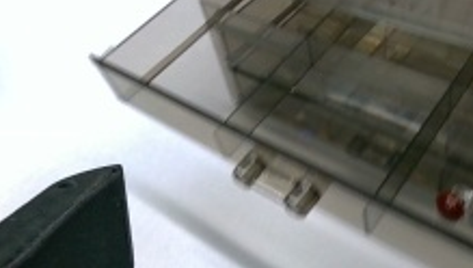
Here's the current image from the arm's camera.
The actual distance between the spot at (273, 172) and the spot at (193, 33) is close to twelve centimetres.
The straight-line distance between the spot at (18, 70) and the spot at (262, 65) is twenty-five centimetres.
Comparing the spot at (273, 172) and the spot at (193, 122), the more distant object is the spot at (193, 122).
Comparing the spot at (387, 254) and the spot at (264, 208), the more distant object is the spot at (264, 208).
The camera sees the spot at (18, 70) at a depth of forty-three centimetres.
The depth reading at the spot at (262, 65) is twenty-eight centimetres.
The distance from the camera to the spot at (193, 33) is twenty-seven centimetres.
